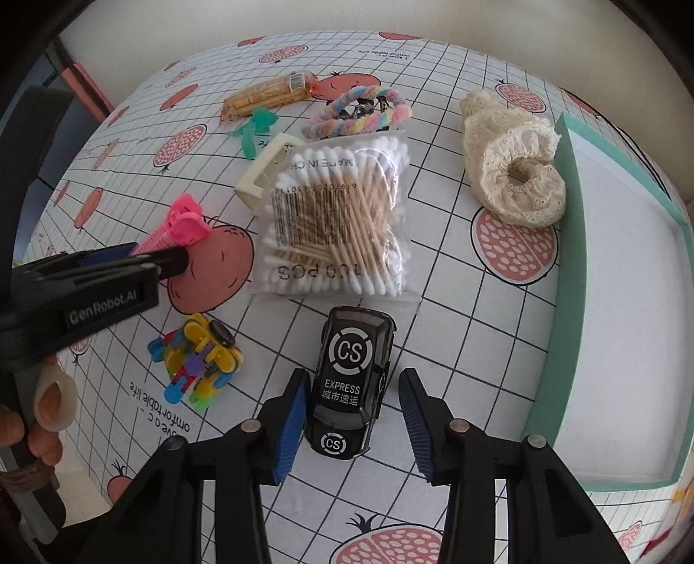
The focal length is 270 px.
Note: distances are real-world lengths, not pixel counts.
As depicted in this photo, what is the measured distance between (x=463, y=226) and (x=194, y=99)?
1.364 feet

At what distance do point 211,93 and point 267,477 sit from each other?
17.16 inches

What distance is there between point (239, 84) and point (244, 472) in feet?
1.356

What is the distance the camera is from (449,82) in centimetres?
20.2

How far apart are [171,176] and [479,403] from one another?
325mm

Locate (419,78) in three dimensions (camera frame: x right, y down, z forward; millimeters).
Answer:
(71, -238, 207)

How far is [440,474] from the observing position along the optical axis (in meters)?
0.061

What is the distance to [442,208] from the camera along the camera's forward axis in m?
0.162

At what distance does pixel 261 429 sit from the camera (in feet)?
0.238

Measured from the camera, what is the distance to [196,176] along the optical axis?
7.82 inches

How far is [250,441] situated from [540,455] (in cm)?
8.7

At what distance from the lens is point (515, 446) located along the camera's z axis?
0.209 feet

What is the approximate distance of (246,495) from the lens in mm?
47

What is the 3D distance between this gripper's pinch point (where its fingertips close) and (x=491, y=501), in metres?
0.093

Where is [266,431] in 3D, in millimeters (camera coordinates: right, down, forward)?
(-28, 42, 75)

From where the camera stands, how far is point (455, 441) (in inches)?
2.71

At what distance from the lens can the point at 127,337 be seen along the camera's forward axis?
16.4 cm

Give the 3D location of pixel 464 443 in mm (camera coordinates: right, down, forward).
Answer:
(33, 42, 66)
